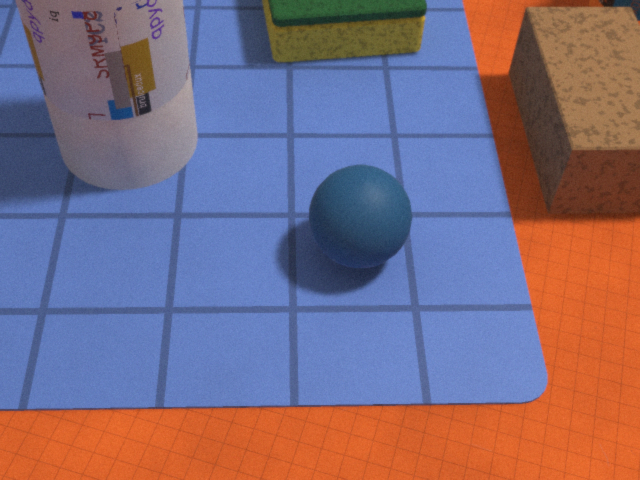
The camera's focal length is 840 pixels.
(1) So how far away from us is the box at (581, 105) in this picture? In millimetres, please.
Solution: 340 millimeters
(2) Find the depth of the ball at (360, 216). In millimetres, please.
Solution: 304 millimeters
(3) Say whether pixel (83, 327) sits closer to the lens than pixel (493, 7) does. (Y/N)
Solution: Y
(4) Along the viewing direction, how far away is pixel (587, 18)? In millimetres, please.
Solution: 377 millimeters
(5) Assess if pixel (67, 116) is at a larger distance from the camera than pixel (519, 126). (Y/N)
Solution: N
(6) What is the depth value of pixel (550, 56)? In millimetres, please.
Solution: 359 millimeters
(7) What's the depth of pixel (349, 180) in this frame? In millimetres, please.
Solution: 309 millimeters
